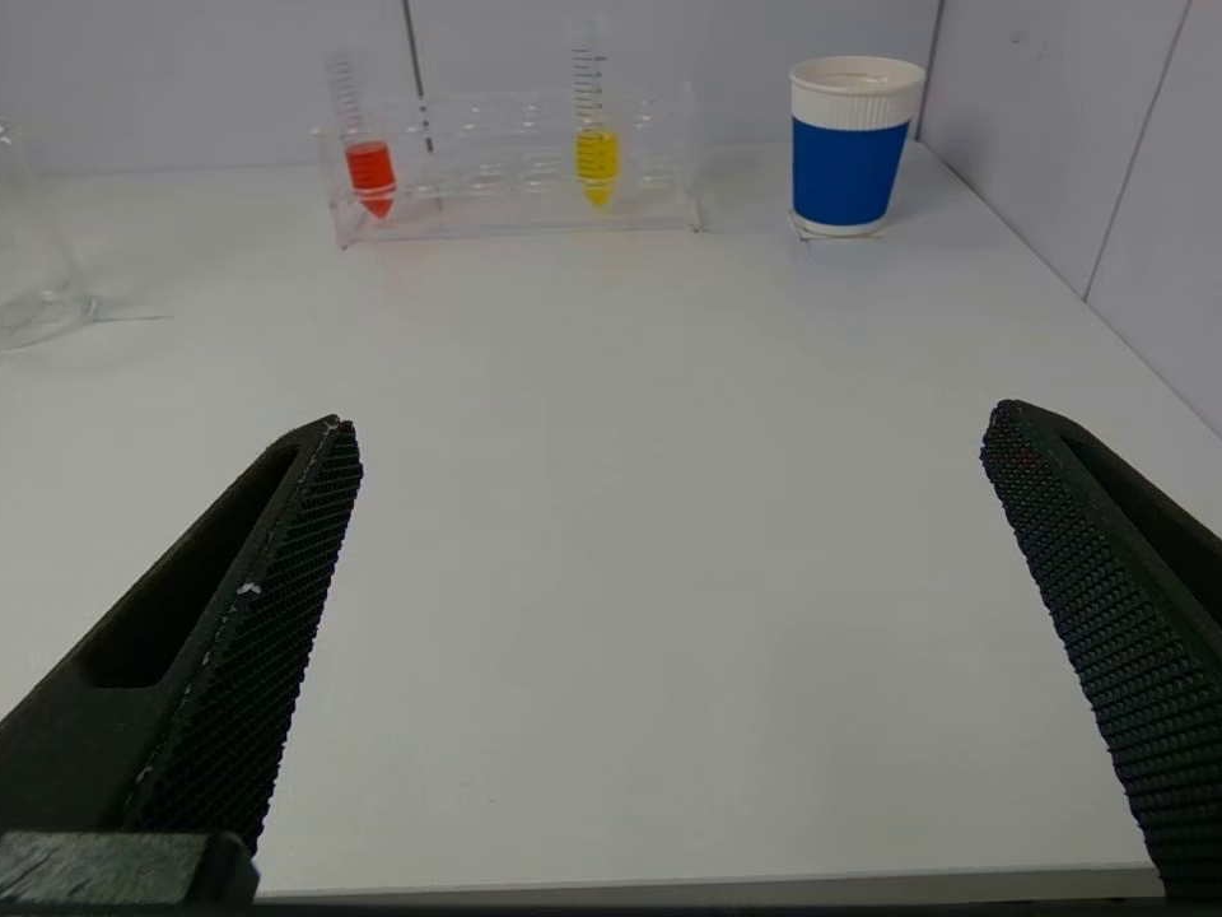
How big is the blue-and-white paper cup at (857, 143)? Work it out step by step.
Physical size: about 10.8 cm
Edge pixels: (857, 56), (857, 233)
Size in pixels = 233 - 56 = 177 px
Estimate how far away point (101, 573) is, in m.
0.308
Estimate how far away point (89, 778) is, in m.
0.068
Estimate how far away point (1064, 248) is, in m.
0.465
